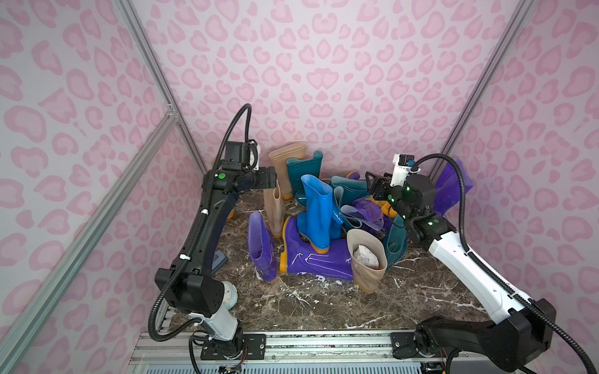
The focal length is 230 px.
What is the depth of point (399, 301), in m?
0.841
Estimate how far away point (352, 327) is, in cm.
78.9
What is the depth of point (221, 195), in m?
0.506
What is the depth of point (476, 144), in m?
0.951
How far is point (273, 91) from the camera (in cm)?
93.0
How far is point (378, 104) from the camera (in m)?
0.968
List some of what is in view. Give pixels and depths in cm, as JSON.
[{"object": "beige boot with paper stuffing", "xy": [367, 249], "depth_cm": 74.7}, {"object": "purple boot lying centre", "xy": [297, 256], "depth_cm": 87.7}, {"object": "blue boot upright", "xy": [320, 223], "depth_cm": 81.0}, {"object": "aluminium diagonal brace", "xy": [80, 246], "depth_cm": 54.8}, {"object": "teal boot standing at back", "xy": [297, 168], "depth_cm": 94.2}]
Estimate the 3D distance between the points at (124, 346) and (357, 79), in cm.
120.0
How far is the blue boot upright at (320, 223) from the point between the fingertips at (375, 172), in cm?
25.1
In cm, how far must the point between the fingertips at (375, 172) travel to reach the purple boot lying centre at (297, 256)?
41.6
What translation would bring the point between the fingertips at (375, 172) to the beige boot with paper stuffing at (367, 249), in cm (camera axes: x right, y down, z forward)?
-2.3, 24.7, -0.1
